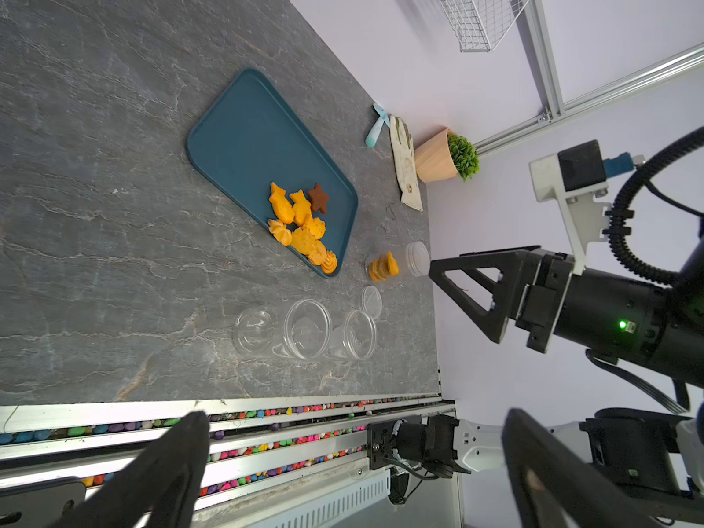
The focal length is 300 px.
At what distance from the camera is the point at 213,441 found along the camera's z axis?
0.338 m

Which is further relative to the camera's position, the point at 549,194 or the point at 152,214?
the point at 152,214

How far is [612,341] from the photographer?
0.193m

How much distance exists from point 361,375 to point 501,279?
41.1 cm

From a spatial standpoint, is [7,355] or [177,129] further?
[177,129]

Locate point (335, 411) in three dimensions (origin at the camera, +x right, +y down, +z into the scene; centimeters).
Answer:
(-2.7, 22.9, 49.6)

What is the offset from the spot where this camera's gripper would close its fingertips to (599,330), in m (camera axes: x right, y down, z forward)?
(0.161, -0.009, 0.099)

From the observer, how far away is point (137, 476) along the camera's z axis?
2.66 inches

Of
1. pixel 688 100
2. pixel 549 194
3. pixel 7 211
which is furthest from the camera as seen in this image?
pixel 688 100

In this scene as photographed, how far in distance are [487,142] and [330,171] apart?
0.624 metres

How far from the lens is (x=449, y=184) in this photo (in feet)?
3.307

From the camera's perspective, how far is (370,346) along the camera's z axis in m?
0.578

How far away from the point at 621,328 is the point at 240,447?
38.8 centimetres

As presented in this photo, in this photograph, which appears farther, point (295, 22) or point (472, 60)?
point (472, 60)

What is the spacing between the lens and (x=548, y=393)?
2.375 feet

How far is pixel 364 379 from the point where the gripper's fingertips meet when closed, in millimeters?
494

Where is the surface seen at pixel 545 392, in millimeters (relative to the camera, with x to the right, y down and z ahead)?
(468, 290, 727)

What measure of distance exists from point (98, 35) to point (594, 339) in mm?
531

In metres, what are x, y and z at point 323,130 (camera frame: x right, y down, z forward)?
(-0.059, -0.256, 0.601)

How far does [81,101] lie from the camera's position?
0.293 metres

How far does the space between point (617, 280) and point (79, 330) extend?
16.76 inches

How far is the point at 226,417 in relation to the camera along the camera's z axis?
1.173ft

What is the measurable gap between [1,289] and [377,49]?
0.749 m

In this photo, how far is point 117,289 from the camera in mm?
291

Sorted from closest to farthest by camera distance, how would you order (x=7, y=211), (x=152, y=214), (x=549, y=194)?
(x=549, y=194), (x=7, y=211), (x=152, y=214)

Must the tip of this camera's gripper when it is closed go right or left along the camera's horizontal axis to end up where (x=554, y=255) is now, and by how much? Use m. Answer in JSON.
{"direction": "right", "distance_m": 0.134}

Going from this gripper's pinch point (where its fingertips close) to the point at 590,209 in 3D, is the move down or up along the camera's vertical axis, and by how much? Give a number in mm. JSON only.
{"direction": "up", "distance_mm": 85}
